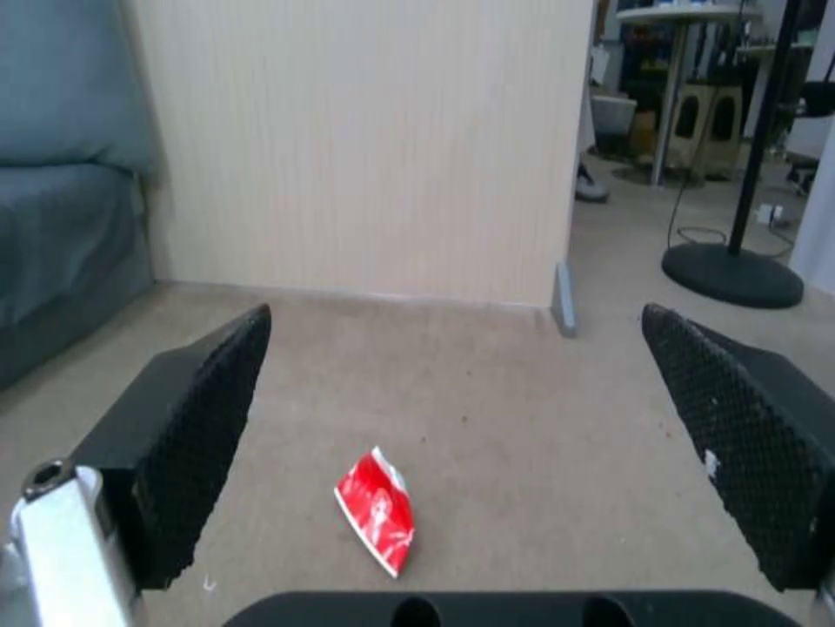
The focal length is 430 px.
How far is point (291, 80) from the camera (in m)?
1.090
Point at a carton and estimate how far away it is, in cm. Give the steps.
Position in the image: (376, 513)
Edge pixels: (352, 468), (410, 547)
Size in the image = sqrt((410 - 352)^2 + (547 - 468)^2) = 98 px
Physical size ≈ 13.4 cm
Distance = focal length * physical size / size in the image = 430 * 13.4 / 98 = 58.8 cm
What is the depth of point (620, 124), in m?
3.334
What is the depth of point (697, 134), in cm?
287.6
